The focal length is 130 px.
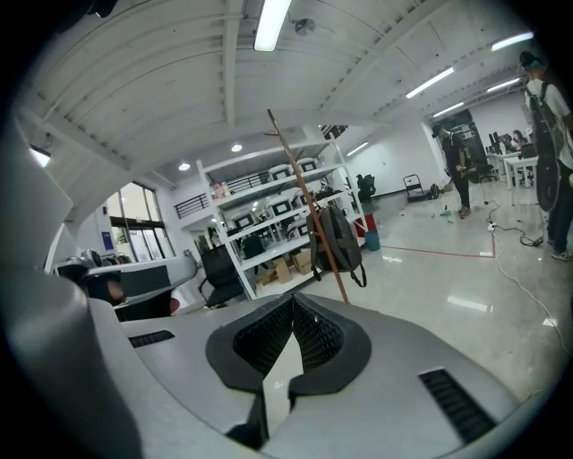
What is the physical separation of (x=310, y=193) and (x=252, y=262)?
1.219m

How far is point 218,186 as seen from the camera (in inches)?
53.53

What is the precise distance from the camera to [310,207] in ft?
2.623

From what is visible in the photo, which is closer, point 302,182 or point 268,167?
point 302,182

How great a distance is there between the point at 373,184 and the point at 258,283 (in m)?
5.158

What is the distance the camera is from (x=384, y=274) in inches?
51.33

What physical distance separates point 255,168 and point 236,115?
40.76 inches

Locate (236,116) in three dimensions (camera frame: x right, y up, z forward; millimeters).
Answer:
(-931, 1860, 1754)

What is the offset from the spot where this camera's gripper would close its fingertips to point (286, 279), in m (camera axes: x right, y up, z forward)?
(-0.074, -0.603, 1.583)

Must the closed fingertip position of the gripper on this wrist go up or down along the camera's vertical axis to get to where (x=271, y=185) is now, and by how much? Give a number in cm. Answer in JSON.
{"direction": "up", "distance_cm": 56.7}

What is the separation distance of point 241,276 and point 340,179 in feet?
7.350

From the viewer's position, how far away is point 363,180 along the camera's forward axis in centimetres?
463.9

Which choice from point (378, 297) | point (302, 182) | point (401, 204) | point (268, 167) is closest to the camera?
point (302, 182)

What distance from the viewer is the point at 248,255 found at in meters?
1.690

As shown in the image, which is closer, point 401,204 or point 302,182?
point 302,182

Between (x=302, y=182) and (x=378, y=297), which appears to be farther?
(x=378, y=297)

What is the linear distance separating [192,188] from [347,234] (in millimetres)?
7428

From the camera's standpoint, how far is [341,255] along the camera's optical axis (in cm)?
78.5

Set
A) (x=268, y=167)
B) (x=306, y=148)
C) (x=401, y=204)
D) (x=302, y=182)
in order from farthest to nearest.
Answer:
(x=401, y=204) → (x=268, y=167) → (x=306, y=148) → (x=302, y=182)

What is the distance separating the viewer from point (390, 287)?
108.6 centimetres

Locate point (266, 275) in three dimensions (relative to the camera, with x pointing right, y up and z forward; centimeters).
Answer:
(-38.6, -67.6, 186.5)

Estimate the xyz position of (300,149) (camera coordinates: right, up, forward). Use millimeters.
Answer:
(102, 1137, 1767)

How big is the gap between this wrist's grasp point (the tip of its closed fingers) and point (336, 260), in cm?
80.0

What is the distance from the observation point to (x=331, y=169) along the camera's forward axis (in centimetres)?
193.6

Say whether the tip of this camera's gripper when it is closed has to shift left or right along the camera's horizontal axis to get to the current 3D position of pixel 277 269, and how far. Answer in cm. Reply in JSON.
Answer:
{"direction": "left", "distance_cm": 18.4}

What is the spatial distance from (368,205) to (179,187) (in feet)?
28.290

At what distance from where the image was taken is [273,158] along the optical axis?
1761mm
